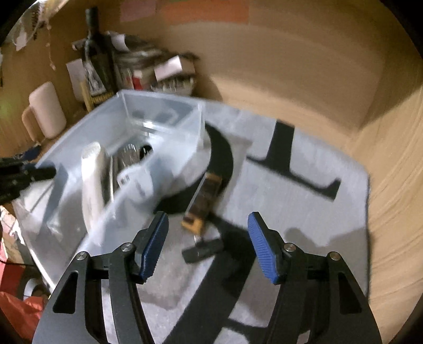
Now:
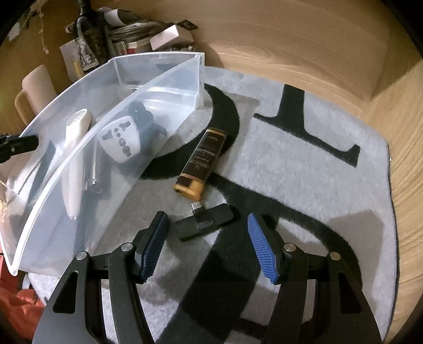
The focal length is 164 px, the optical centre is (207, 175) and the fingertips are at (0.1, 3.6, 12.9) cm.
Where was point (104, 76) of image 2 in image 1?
[114, 110]
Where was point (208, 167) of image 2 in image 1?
[206, 207]
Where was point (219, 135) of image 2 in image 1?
[215, 181]
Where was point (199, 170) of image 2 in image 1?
[200, 211]
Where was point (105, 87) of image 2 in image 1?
[114, 121]
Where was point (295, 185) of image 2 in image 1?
[276, 221]
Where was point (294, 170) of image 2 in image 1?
[276, 208]
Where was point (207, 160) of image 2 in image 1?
[206, 202]
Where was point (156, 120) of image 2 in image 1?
[163, 161]
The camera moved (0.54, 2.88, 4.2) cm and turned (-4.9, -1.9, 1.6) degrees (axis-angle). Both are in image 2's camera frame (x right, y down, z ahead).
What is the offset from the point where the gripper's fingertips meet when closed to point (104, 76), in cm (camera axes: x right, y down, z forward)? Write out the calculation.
In image 1: (114, 110)
Lens distortion: too large to triangulate
Estimated depth ≈ 18.5 cm
Right of the camera ≈ -16.3 cm
Down from the camera ≈ -15.8 cm
From the fingertips = (right, down, depth) - fingertips = (-16.3, -15.8, 18.5) - (0.1, 3.6, 12.9) = (-16.4, -19.4, 5.6) cm
If I closed now, would that point be between the fingertips? no
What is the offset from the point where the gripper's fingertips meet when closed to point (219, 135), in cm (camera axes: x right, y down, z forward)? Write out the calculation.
In image 1: (215, 181)
Lens distortion: small
Without the rotation = (215, 181) rotated by (4.9, 1.9, -1.6) degrees = (220, 167)
Disparity in y = 167 - 135 = 32 px
Pixels from centre = 167 - 175 = -8 px
Depth = (focal length · move down - pixels from centre · move ahead) / disparity = (164 · 2.88 - (-8) · 4.2) / 32 = (472.32 - (-33.6)) / 32 = 505.92 / 32 = 15.8 cm
Right of the camera ≈ 1.2 cm
Down from the camera ≈ -4.0 cm
From the fingertips = (right, down, depth) - fingertips = (1.2, -4.0, 15.8) - (0.1, 3.6, 12.9) = (1.1, -7.6, 2.9) cm
If I closed now, would that point be between the fingertips? no
